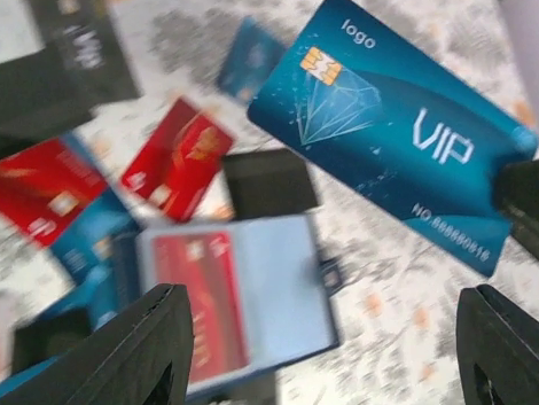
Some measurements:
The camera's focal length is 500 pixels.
> If motion from the black card at [79, 44]'s position to the blue VIP credit card at [391, 129]'s position continued one more equal step, would it end up to the left or right of the blue VIP credit card at [391, 129]?
right
> Imagine arms parked at each side of the frame. Which arm, right or left, would need to stretch less to reach the black card at [79, 44]?
left
